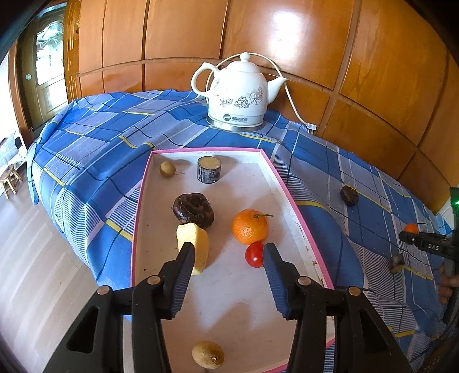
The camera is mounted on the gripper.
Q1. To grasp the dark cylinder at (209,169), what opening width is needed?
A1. The real-world width of the dark cylinder at (209,169) is close to 33 mm.

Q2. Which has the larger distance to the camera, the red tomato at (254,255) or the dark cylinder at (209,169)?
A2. Of the red tomato at (254,255) and the dark cylinder at (209,169), the one farther from the camera is the dark cylinder.

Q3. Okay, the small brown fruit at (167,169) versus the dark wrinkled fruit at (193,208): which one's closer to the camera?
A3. Comparing how far the small brown fruit at (167,169) and the dark wrinkled fruit at (193,208) are from the camera, the nearer is the dark wrinkled fruit.

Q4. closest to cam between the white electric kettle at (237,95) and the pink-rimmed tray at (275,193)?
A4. Between the pink-rimmed tray at (275,193) and the white electric kettle at (237,95), the nearer to the camera turns out to be the pink-rimmed tray.

